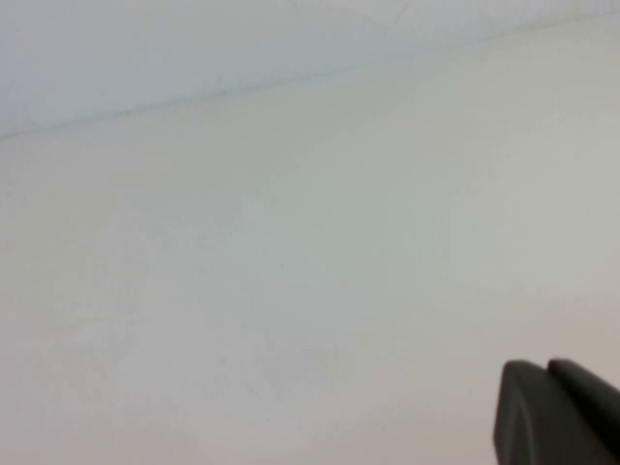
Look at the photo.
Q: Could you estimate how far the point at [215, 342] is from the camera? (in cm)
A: Looks like 32.5 centimeters.
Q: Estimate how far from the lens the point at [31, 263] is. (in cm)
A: Depth: 39.7 centimeters.
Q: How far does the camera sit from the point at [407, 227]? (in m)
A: About 0.386 meters.
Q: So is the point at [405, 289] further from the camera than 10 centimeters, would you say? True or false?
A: true
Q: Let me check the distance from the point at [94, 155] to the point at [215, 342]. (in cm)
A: That's roughly 26.0 centimeters.
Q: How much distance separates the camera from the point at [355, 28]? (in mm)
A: Estimated at 572 millimeters.
